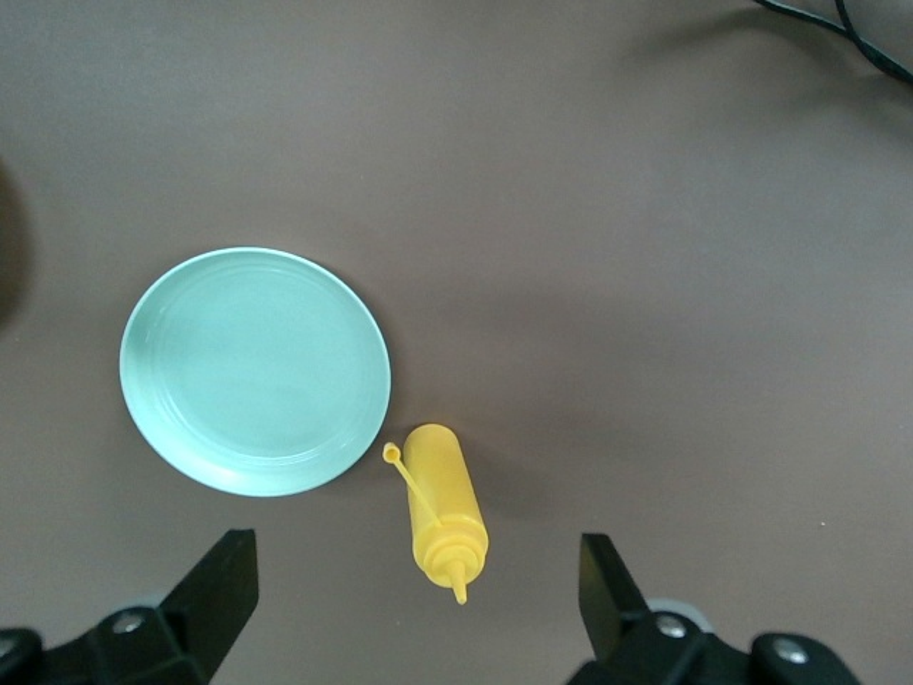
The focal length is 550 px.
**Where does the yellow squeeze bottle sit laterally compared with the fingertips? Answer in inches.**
Right 0.1 inches

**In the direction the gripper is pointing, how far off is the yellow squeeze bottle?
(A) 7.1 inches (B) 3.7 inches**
A

